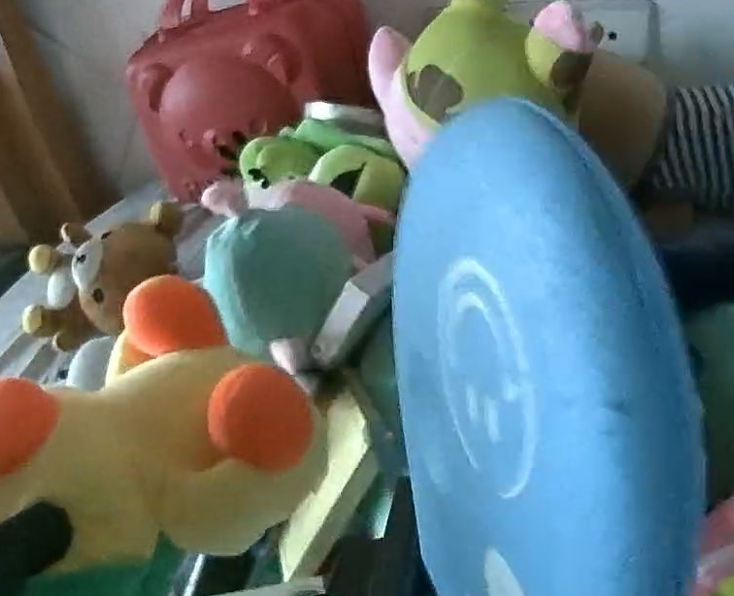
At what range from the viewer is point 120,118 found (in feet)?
2.948

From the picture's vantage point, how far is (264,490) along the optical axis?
179 millimetres

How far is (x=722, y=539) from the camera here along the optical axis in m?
0.223

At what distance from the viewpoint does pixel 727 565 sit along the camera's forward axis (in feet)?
0.664

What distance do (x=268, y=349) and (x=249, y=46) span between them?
0.398 meters

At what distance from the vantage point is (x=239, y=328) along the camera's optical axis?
12.52 inches

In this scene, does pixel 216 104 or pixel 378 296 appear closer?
pixel 378 296

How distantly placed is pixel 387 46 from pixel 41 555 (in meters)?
0.432

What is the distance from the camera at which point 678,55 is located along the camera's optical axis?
0.566 meters

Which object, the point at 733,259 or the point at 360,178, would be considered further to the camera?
the point at 360,178

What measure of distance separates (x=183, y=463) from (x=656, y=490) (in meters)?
0.172

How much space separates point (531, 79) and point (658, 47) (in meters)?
0.345

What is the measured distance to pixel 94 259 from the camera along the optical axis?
0.554 m

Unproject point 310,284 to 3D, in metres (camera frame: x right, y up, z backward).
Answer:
(-0.031, 0.007, -0.328)

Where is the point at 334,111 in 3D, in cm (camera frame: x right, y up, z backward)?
(-3.3, 17.0, -53.4)

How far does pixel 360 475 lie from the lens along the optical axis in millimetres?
289

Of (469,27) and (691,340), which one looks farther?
(469,27)
